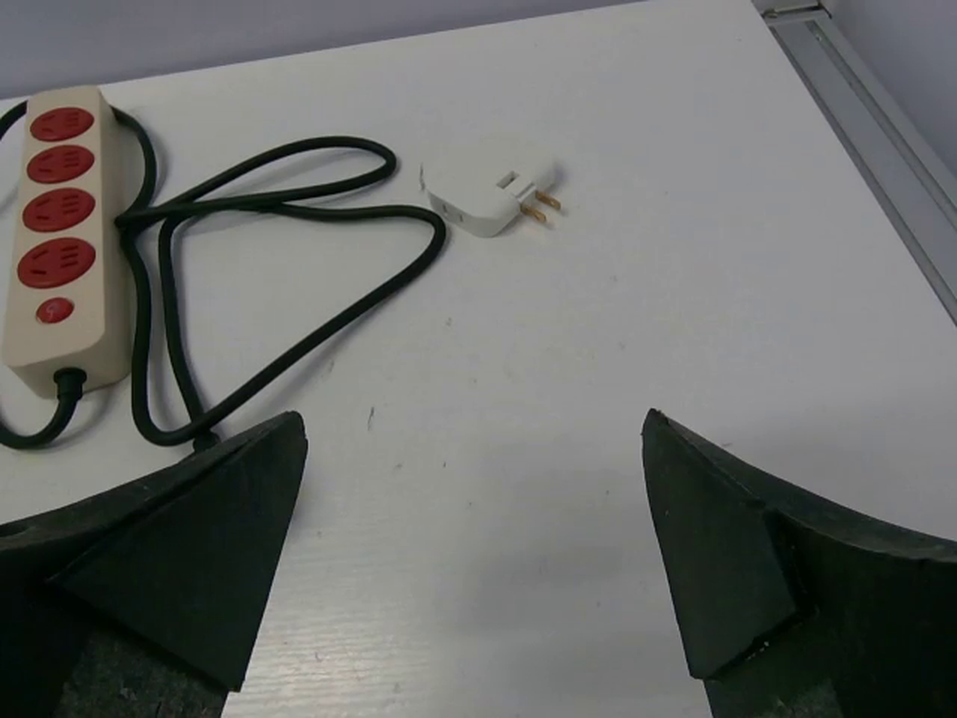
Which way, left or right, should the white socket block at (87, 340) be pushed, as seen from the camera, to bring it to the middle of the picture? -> right
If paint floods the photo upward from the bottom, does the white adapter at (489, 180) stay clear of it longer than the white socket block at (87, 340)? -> yes
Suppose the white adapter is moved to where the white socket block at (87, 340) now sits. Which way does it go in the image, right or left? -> left
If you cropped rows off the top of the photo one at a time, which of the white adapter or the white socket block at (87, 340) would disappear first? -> the white adapter
